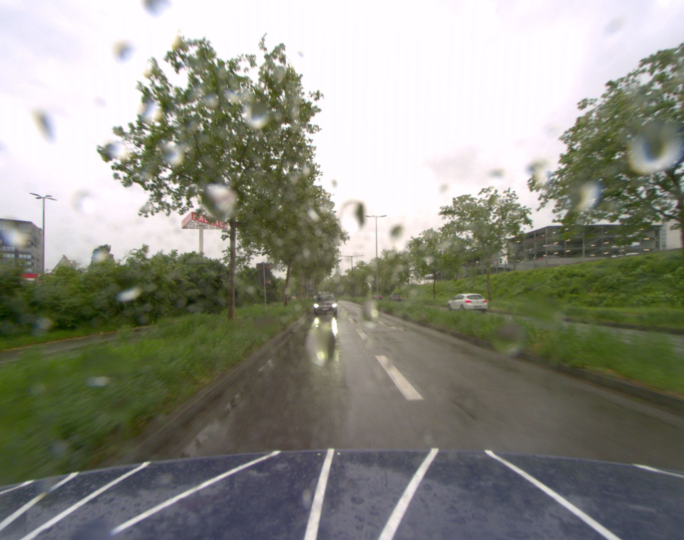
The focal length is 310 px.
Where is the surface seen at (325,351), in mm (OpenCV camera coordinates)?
(-495, 2359, 8609)

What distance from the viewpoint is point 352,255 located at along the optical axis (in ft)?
228

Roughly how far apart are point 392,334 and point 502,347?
15.0 ft

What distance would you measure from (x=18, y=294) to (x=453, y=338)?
14899mm

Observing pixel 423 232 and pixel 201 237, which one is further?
pixel 201 237

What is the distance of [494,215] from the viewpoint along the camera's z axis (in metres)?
30.1

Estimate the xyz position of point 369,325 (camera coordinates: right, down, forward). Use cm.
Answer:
(135, 283, 1540)

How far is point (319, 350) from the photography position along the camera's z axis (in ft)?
29.9

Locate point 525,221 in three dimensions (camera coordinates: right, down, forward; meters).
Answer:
(15.67, -4.07, 27.40)

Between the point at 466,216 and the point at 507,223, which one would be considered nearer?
the point at 507,223

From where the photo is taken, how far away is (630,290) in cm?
2922

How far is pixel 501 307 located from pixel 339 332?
16.1 meters

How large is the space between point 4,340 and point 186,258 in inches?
612

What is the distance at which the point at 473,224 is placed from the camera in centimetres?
2689

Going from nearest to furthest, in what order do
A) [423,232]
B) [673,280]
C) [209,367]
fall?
[209,367] < [673,280] < [423,232]

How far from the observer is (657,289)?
26743 millimetres

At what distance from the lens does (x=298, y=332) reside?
43.8ft

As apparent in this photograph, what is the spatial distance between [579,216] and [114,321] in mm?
24060

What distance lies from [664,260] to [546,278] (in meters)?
13.7

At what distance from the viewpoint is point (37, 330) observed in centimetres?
1119

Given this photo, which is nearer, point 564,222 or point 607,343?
point 607,343

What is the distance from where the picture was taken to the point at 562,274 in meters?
41.1

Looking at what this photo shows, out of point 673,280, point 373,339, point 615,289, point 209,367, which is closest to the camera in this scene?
point 209,367
